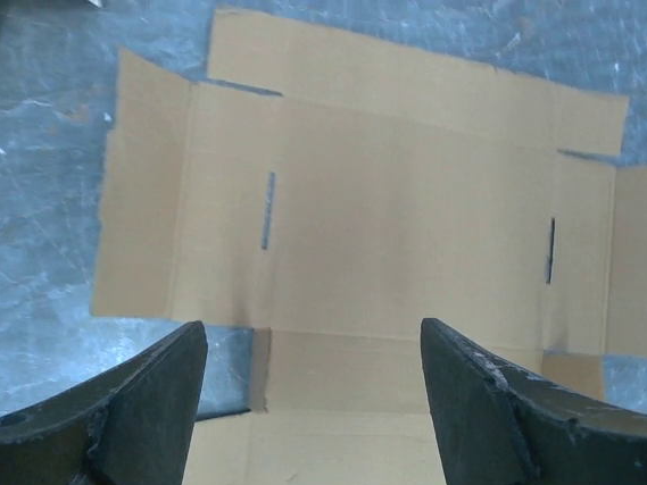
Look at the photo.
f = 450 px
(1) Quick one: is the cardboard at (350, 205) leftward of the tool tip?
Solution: No.
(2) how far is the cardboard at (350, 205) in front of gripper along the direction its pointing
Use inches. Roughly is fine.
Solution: 7 inches or so.
